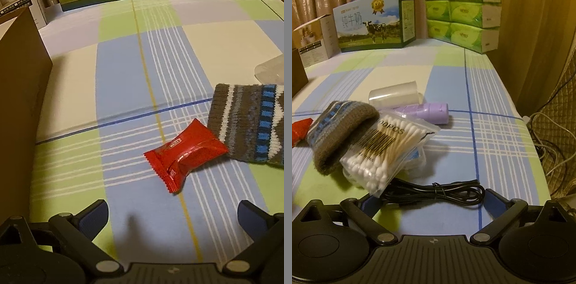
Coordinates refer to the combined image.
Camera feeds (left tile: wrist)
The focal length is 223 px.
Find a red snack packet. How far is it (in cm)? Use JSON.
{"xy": [185, 156], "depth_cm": 19.5}
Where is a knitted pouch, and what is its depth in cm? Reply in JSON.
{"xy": [275, 126], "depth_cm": 19.8}
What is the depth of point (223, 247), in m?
0.18
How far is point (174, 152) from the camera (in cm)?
19.9
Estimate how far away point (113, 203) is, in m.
0.20
